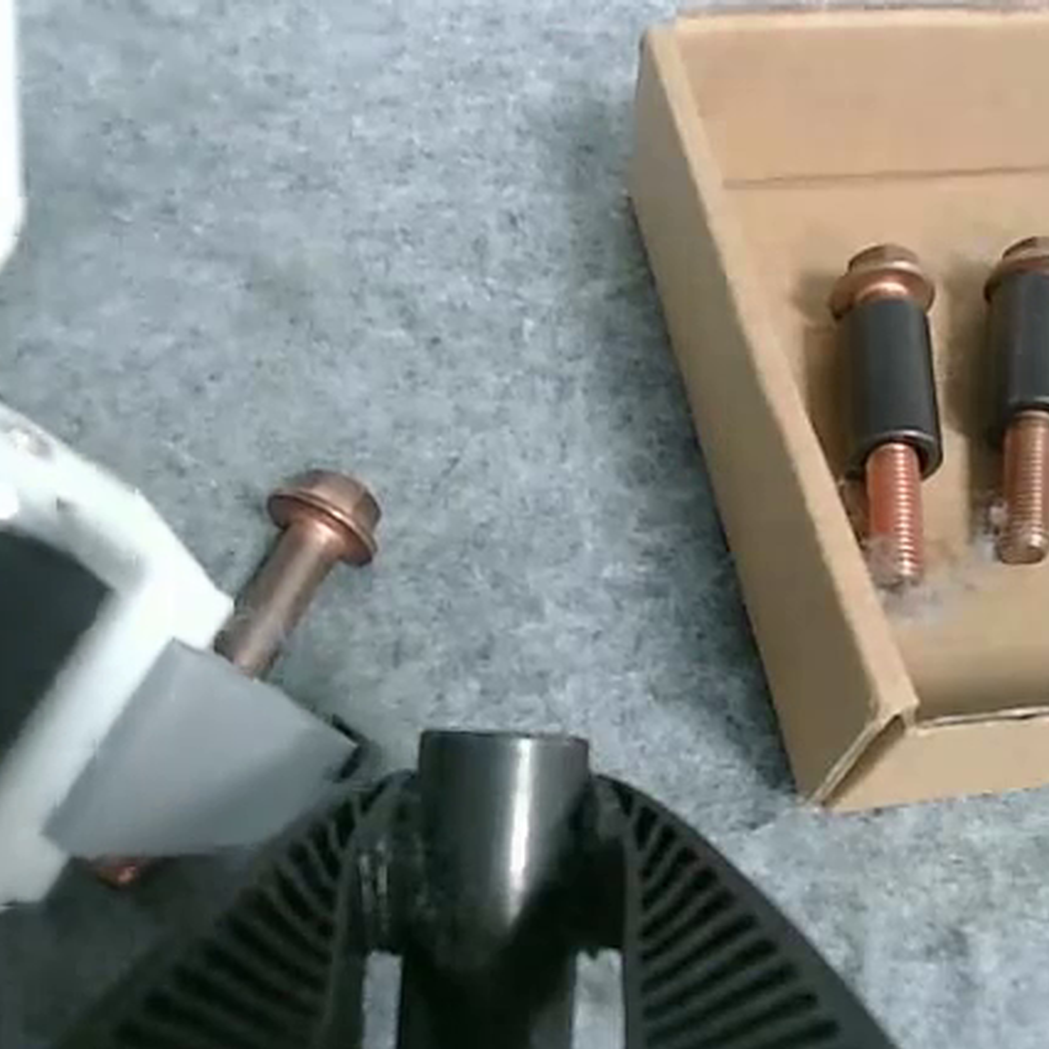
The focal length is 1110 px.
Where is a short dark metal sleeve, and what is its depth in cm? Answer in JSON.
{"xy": [887, 355], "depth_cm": 21.4}
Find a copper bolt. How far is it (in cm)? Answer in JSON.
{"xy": [323, 510], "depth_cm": 18.7}
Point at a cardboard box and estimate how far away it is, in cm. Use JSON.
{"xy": [806, 136], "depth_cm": 24.7}
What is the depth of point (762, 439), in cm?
17.9
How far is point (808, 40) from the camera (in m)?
0.228
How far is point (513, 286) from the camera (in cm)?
23.4
